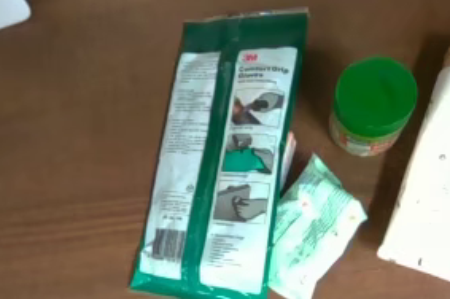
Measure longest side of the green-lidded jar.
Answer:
~9.0 cm
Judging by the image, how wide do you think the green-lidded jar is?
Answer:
~6.3 cm
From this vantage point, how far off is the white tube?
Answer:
~45.0 cm
